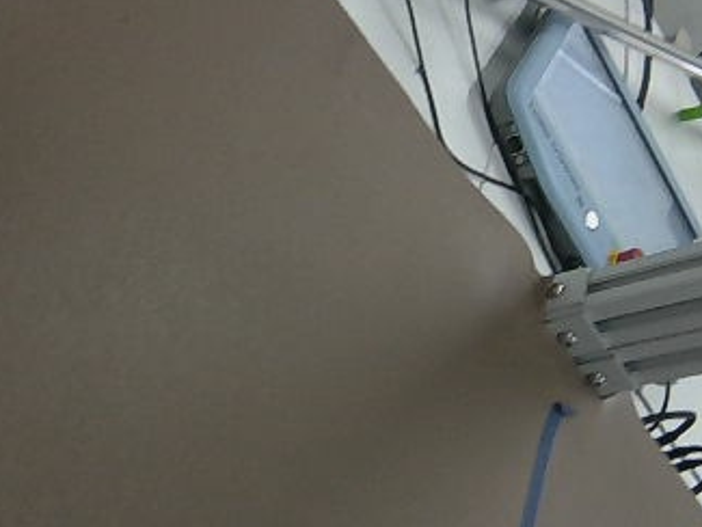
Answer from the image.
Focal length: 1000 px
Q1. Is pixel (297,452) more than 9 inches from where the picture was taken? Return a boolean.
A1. True

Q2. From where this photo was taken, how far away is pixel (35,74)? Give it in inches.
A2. 11.7 inches from the camera.

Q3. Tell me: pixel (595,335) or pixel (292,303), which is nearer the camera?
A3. Pixel (292,303) is in front.

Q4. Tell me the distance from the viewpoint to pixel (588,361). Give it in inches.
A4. About 19.0 inches from the camera.

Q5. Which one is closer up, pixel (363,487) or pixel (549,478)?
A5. Pixel (363,487) is the nearer one.

